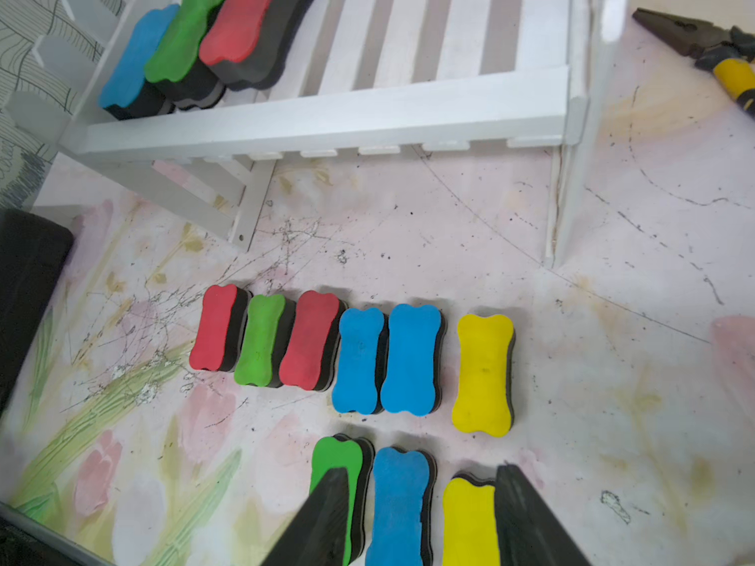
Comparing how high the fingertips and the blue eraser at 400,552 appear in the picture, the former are higher.
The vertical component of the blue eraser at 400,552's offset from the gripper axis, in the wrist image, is 130 mm down.
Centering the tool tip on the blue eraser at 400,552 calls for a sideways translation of 11 mm left.
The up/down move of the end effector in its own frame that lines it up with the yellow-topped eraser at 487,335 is 34 mm down.
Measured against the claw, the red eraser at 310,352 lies left.
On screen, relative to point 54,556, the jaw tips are higher.
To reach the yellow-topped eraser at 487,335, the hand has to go right.
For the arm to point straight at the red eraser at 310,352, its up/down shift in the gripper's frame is 66 mm down.
